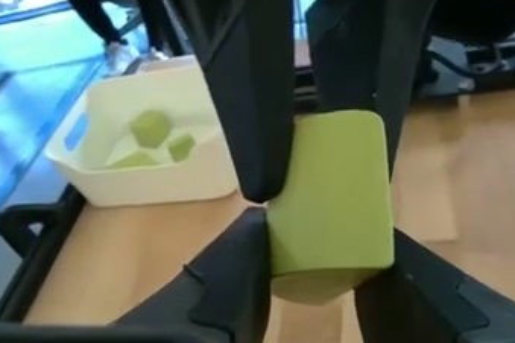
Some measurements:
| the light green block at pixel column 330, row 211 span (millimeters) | 38 |
